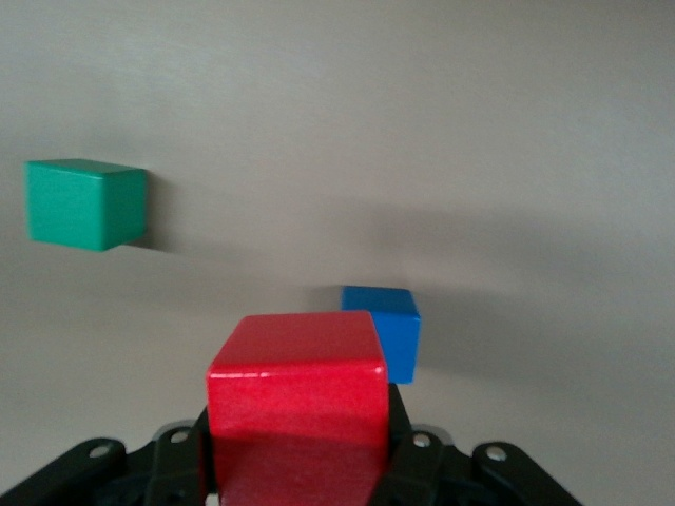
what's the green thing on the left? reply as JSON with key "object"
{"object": "green block"}

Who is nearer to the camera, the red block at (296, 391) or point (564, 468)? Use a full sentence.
Of the red block at (296, 391) and point (564, 468), the one in front from the camera's view is the red block at (296, 391).

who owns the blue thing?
Can't tell from the photo

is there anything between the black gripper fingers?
Yes, something red

